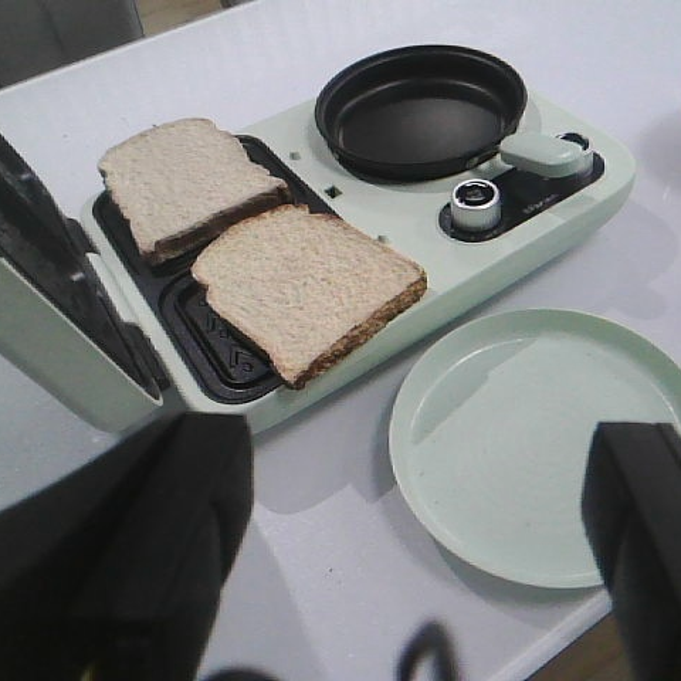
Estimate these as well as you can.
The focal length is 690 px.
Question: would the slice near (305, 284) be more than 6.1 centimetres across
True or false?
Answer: True.

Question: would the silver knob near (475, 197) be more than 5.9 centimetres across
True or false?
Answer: False.

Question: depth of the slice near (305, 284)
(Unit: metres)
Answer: Relative to the camera, the slice near (305, 284) sits at a depth of 0.432 metres.

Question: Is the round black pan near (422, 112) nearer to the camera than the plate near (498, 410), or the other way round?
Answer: Out of the plate near (498, 410) and the round black pan near (422, 112), closest to the camera is the plate.

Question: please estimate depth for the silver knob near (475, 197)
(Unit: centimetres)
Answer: Along the camera's viewing axis, the silver knob near (475, 197) is 45.8 centimetres out.

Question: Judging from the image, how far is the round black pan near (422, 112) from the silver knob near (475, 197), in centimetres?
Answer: Measured point to point, the round black pan near (422, 112) and the silver knob near (475, 197) are 15.1 centimetres apart.

